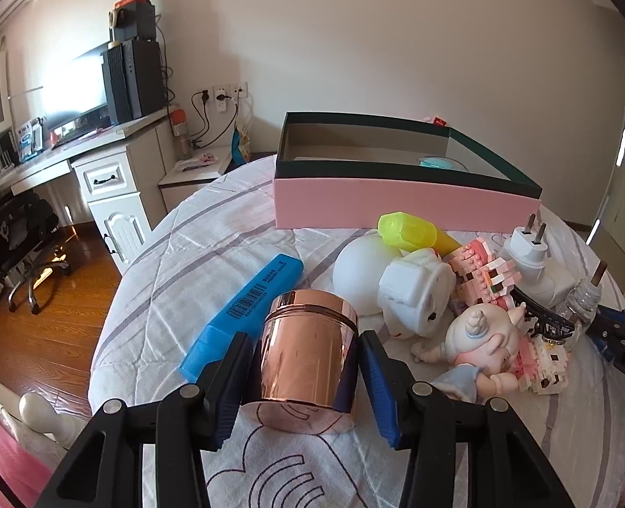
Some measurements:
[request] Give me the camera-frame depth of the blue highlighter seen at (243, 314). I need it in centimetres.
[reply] 13.9 cm
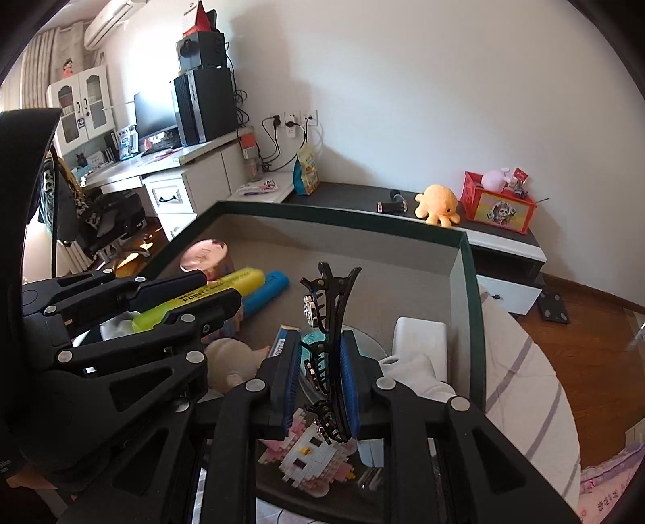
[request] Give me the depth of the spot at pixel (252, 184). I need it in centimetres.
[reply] 116.8 cm
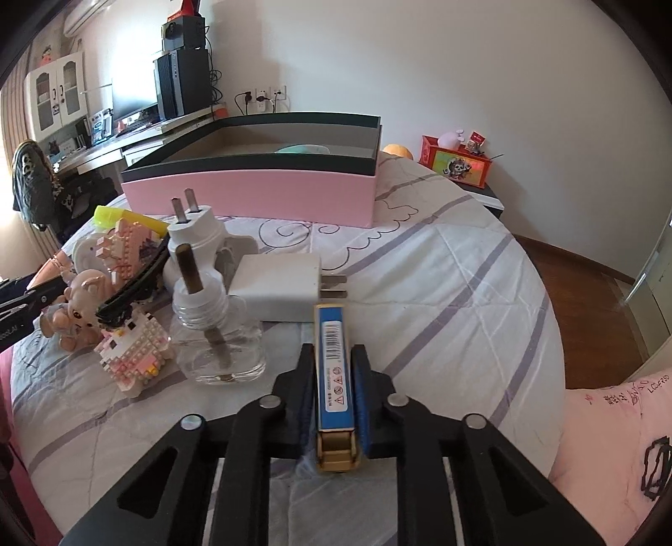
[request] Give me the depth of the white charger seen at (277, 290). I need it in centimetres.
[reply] 13.5 cm
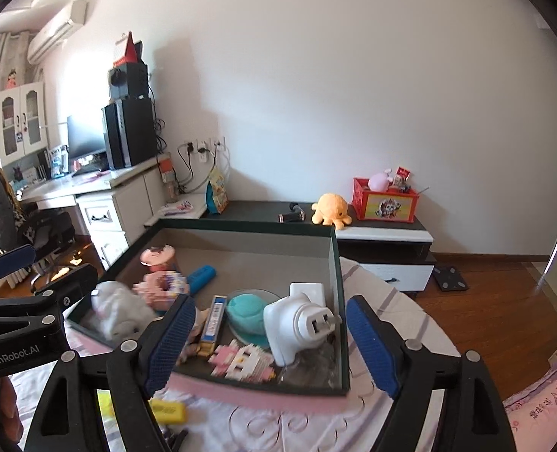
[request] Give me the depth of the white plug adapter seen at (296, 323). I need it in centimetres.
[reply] 17.2 cm
